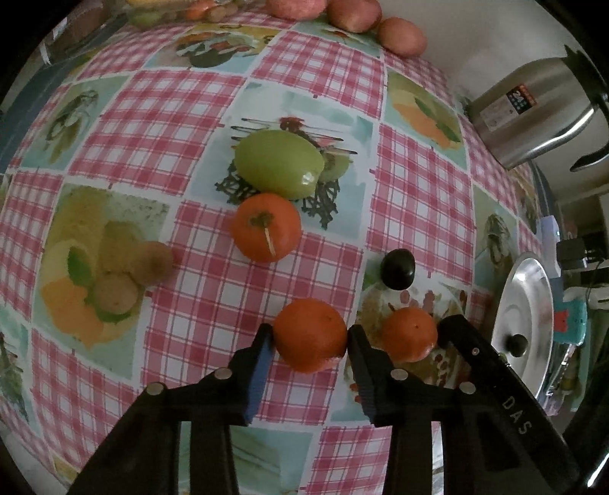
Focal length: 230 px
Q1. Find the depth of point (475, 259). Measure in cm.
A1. About 18.8 centimetres.

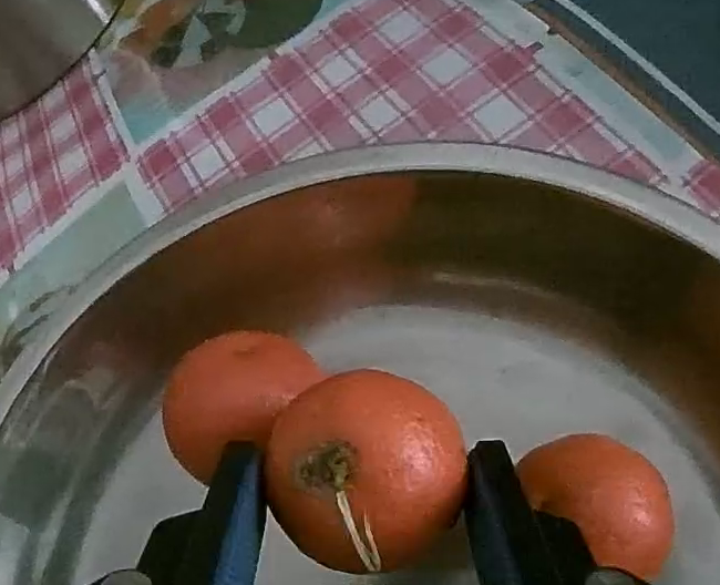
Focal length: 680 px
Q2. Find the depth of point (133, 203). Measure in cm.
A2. About 22.0 centimetres.

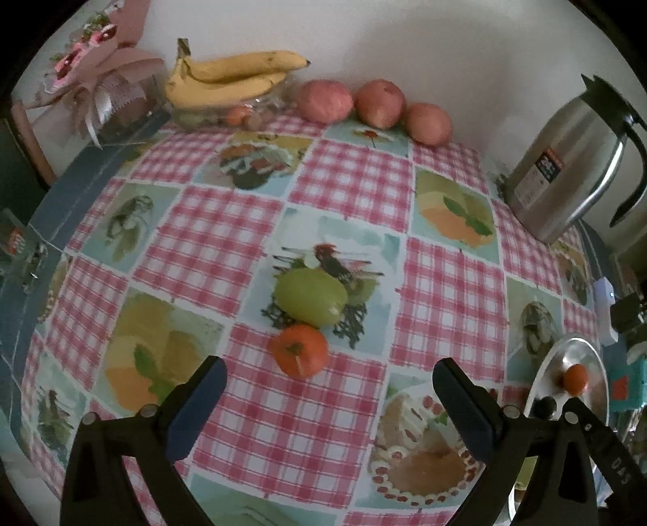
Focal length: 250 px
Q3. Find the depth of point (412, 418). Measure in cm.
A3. About 16.4 centimetres.

